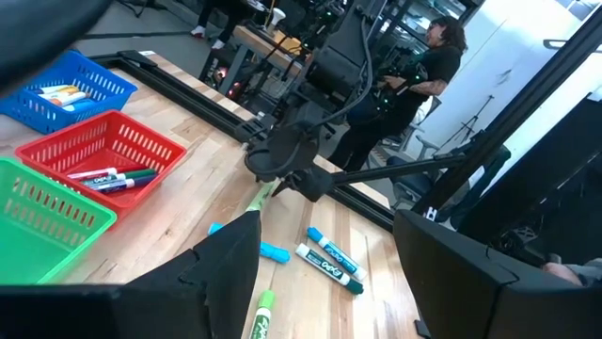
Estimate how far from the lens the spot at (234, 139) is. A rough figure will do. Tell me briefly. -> 0.7 m from the camera.
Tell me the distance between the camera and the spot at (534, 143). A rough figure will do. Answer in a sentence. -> It's 2.6 m away.
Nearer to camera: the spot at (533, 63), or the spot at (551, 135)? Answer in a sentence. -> The nearer one is the spot at (551, 135).
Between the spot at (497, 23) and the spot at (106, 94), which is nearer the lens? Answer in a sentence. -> The spot at (106, 94) is nearer.
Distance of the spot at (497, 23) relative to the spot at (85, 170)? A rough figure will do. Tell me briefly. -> 4.1 m or so.
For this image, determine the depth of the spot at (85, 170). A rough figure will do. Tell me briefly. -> Roughly 0.4 m.
